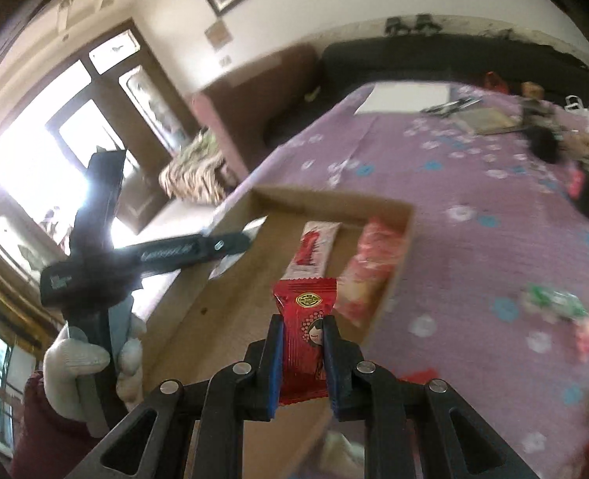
From the lens, the spot at pixel (157, 117) is about 96 inches away.
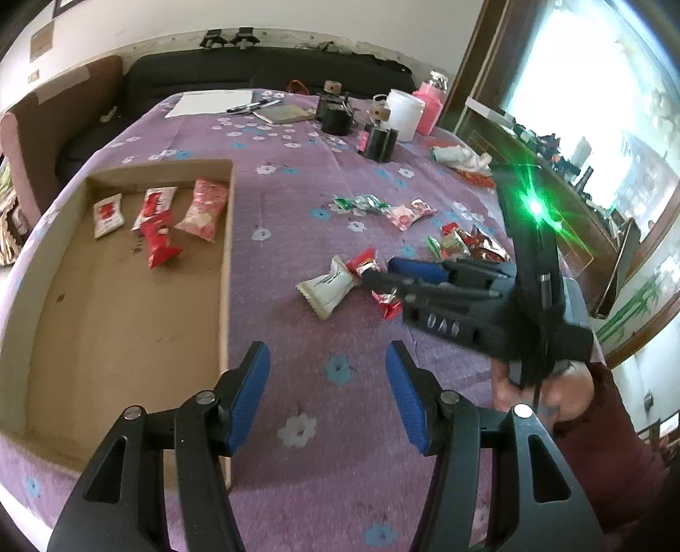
From the lens, the spot at pixel (219, 193) is about 10 inches away.
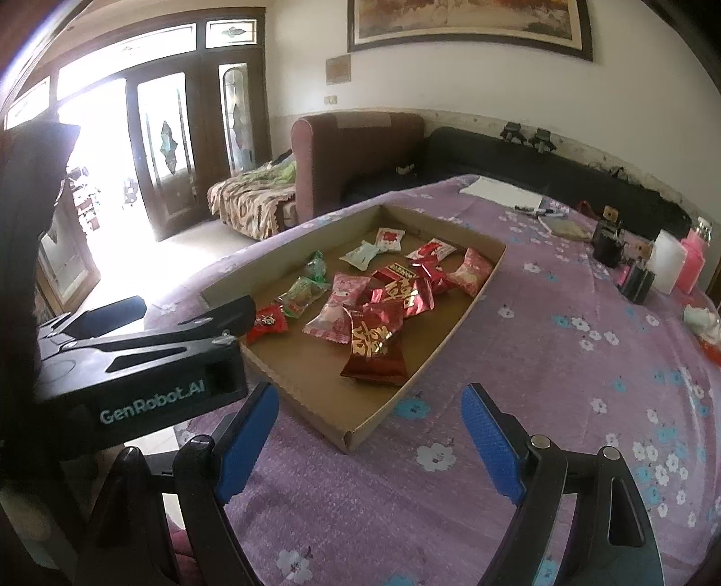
From the lens, the spot at pixel (386, 419) is about 7 inches away.
